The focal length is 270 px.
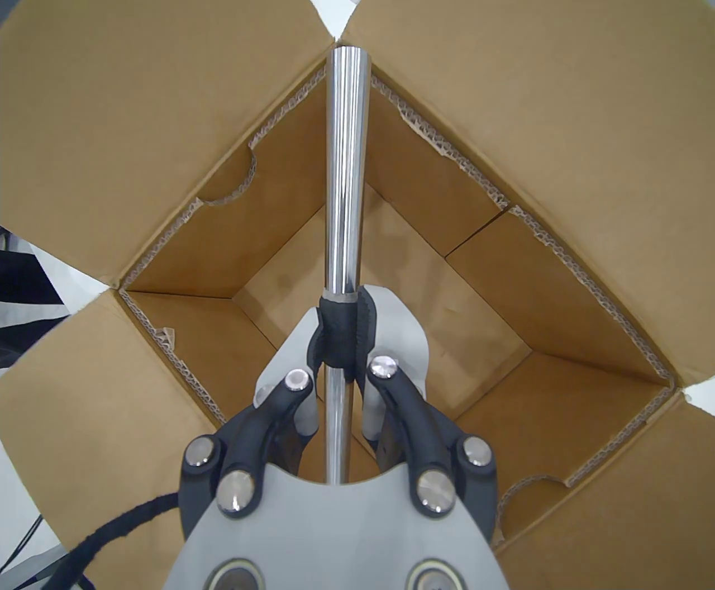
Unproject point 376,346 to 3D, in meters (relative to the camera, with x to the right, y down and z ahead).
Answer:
(0.010, 0.017, 0.097)

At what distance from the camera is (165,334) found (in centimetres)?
19.0

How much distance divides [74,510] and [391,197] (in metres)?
0.348

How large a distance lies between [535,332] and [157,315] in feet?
1.071

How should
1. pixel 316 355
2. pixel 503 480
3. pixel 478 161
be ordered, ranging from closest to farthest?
1. pixel 316 355
2. pixel 478 161
3. pixel 503 480

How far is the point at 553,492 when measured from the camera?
15.8 centimetres

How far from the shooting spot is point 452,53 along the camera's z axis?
13.6cm

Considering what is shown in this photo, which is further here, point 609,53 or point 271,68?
point 271,68

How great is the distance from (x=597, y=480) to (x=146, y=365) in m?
0.287

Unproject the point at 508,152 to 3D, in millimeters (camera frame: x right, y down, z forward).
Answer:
(87, -80, 140)

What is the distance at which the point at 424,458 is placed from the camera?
2.48 inches

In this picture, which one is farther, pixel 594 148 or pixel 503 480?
pixel 503 480

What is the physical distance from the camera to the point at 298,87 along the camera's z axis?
0.166 metres

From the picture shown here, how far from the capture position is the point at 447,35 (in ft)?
0.441

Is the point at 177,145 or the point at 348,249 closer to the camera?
the point at 348,249

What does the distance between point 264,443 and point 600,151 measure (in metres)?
0.191

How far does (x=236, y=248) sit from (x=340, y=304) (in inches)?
7.03

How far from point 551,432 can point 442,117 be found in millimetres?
227

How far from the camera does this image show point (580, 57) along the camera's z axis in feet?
0.370

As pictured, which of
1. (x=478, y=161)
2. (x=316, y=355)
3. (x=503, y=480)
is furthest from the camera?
(x=503, y=480)

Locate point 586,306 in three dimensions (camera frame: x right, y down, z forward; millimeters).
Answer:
(147, 4, 159)

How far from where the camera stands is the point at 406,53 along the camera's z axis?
145 millimetres

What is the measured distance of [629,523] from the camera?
0.123m
